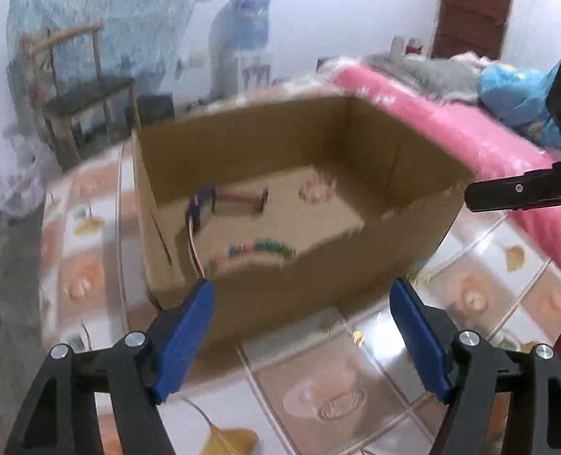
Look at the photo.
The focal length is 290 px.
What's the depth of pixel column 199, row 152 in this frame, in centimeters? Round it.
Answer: 33 centimeters
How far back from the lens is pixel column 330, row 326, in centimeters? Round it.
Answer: 25 centimeters
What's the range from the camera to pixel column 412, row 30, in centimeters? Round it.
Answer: 204 centimeters
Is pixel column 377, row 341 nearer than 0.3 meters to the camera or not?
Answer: yes
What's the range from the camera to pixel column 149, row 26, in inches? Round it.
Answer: 50 inches
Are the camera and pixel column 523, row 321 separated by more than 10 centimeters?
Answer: yes
